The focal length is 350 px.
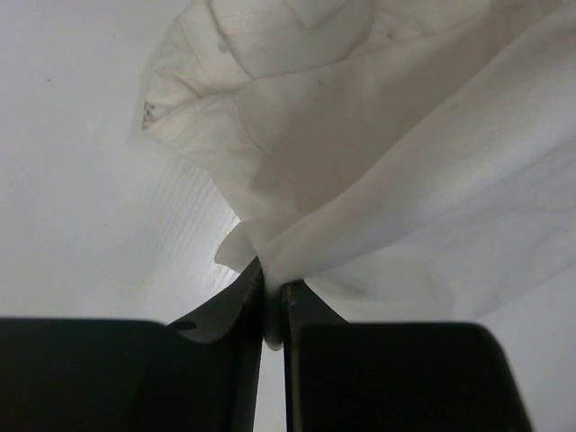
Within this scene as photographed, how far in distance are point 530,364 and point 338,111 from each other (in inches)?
10.25

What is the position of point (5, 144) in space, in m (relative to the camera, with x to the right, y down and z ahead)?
(-0.200, -0.053, 0.247)

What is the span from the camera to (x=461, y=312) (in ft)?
0.877

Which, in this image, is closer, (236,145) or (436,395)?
(436,395)

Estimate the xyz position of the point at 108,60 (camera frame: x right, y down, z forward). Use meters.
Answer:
(-0.118, -0.104, 0.229)

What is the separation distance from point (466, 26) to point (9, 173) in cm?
32.8

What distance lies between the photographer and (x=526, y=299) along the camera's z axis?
0.899ft

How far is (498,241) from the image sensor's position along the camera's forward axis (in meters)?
0.250

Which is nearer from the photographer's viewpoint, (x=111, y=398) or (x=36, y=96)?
(x=111, y=398)

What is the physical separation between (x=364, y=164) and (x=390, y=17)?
9.3 centimetres

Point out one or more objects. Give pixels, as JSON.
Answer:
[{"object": "cloth", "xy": [378, 171]}]

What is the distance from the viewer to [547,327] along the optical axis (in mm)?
281

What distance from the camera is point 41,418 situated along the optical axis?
2.9 cm

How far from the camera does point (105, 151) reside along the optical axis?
0.247 m

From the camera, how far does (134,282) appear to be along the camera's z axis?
0.906 feet

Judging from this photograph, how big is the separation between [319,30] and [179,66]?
0.305 ft

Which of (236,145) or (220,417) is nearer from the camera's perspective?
(220,417)

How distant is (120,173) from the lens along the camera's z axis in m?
0.252
